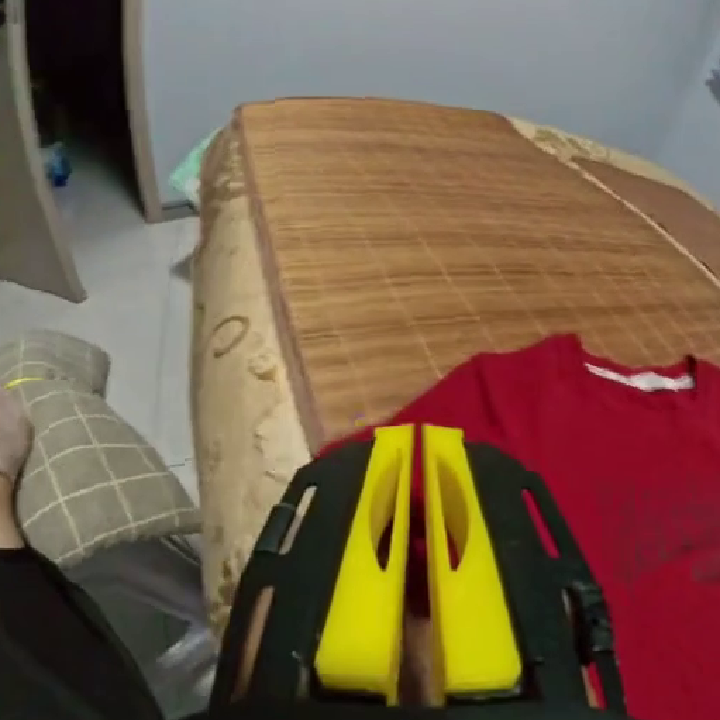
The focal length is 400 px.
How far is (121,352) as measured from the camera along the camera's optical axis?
3.910ft

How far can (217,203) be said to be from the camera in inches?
24.26

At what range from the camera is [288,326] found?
36.1cm

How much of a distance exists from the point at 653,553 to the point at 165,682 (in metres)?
0.68

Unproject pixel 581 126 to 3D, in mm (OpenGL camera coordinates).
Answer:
(1172, 1389, -1856)

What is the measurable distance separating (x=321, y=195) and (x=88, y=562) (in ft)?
1.76

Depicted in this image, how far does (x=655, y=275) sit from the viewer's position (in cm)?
55.4

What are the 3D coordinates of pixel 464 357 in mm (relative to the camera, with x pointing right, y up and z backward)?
(94, 4, -355)

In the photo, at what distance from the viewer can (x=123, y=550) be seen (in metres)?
0.32

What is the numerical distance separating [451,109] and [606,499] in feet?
4.04

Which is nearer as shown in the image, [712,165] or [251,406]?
[251,406]

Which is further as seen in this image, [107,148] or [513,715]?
[107,148]

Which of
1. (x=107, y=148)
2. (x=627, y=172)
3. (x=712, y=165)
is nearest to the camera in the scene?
(x=627, y=172)

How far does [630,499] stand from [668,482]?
0.06 metres

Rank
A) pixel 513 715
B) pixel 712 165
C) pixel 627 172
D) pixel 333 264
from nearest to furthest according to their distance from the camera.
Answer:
pixel 513 715, pixel 333 264, pixel 627 172, pixel 712 165

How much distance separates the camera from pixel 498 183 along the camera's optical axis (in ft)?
2.34

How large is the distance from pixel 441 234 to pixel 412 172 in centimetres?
23.9

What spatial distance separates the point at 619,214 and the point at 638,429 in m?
0.64

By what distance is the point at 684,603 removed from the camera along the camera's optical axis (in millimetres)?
195

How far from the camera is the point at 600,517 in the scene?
0.810 ft

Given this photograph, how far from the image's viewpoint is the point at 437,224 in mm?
540

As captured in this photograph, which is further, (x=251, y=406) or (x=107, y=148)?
(x=107, y=148)

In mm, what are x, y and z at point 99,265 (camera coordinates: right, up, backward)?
(-1105, 438, -1510)
